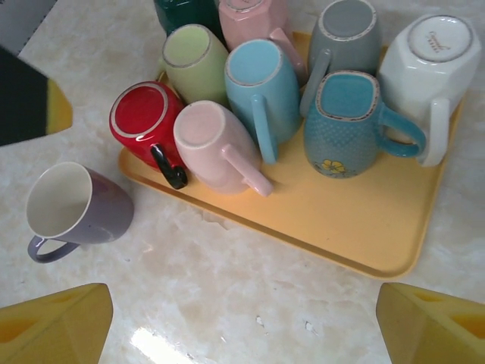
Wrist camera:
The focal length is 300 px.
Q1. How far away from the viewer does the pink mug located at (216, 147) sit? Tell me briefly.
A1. Somewhere near 27.5cm.

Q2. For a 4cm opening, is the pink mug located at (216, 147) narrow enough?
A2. Nope

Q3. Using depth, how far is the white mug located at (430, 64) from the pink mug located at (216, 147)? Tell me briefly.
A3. Roughly 18.9cm in a straight line.

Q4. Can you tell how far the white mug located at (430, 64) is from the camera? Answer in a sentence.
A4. I'd estimate 23.6cm.

